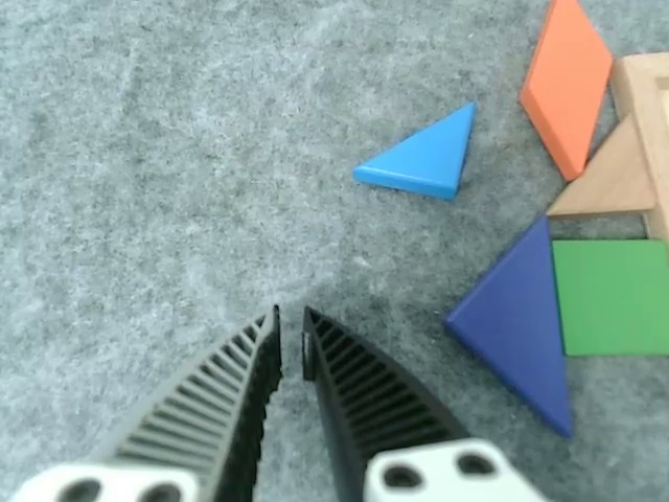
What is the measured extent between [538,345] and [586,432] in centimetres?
3.5

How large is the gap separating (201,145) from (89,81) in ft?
0.156

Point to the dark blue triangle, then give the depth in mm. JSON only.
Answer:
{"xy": [520, 319], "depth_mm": 144}

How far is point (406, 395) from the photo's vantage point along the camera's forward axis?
93 millimetres

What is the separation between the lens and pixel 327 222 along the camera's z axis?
162 millimetres

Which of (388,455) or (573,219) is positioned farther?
(573,219)

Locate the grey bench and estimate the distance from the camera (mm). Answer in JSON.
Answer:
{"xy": [156, 158], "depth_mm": 166}

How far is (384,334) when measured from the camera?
15.6 centimetres

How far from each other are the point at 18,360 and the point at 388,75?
0.158 m

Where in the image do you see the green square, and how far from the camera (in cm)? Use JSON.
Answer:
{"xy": [612, 296], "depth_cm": 14.9}

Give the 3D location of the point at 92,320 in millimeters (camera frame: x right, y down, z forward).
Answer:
(-76, 25, 157)

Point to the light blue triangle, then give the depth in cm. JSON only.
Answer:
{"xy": [423, 162], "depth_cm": 15.6}

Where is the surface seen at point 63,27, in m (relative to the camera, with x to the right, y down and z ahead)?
(-0.095, -0.079, 0.173)

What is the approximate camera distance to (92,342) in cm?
15.6

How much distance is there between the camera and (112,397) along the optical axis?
0.153 metres

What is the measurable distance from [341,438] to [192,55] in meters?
0.144

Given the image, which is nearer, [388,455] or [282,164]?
[388,455]

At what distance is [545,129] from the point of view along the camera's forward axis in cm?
16.1

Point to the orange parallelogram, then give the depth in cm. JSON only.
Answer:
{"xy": [567, 82], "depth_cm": 16.1}

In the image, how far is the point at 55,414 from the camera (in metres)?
0.153

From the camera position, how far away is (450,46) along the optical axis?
17.3 centimetres
